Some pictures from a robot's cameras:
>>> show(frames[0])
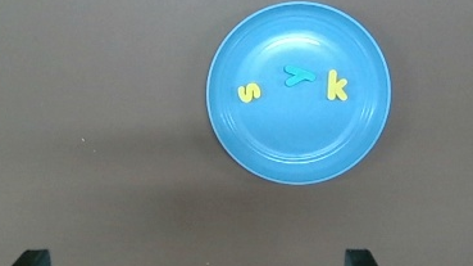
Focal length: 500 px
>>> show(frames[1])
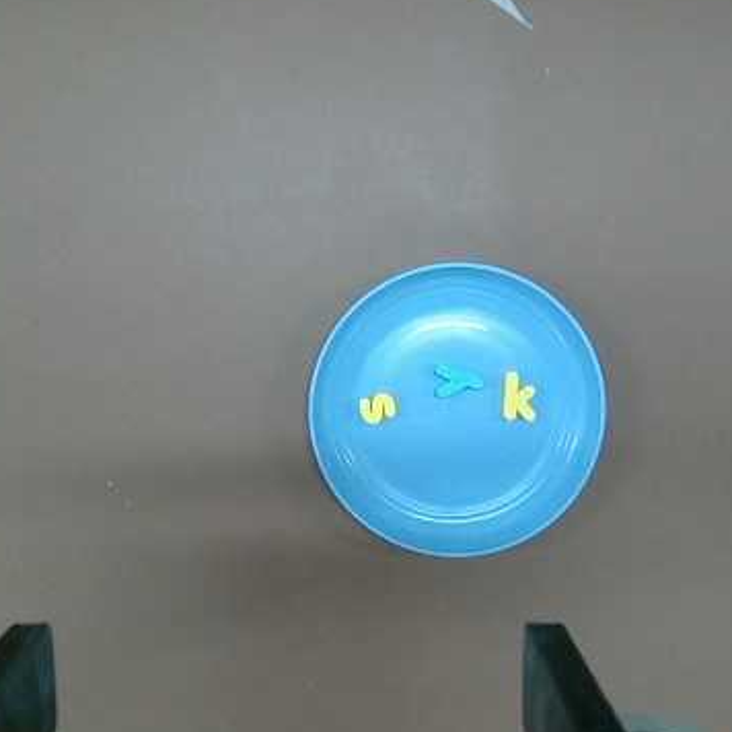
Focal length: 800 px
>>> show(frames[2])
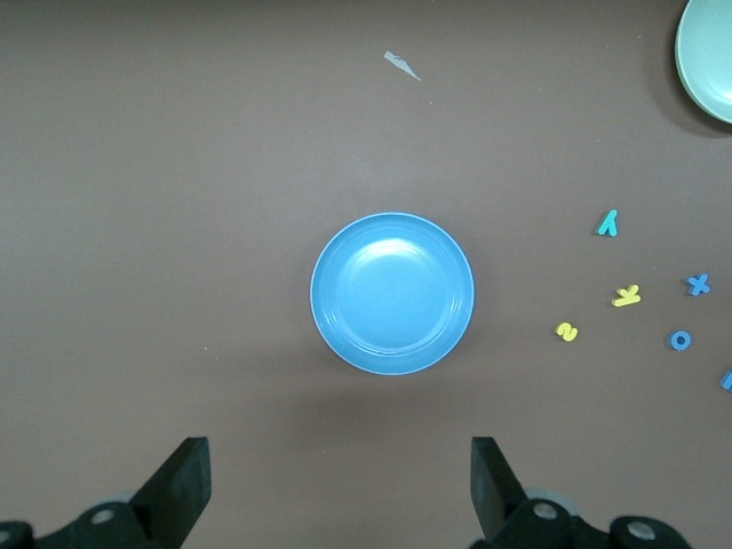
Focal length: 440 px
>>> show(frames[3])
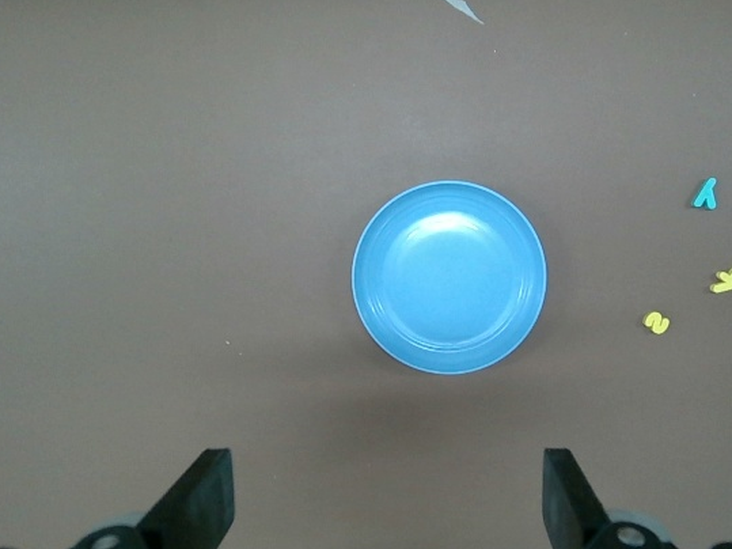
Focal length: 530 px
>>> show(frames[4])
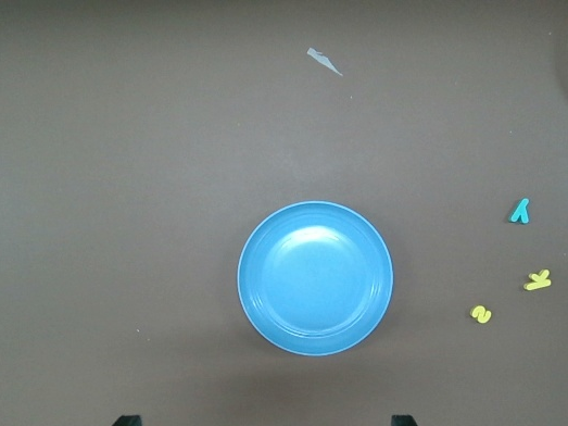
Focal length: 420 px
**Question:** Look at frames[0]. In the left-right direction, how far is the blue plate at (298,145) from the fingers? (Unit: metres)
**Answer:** 0.084 m right

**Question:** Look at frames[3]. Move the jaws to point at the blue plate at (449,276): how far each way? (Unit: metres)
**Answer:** 0.037 m right, then 0.012 m up

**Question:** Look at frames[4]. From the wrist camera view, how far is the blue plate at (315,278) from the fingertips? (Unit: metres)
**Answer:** Roughly 0.392 m

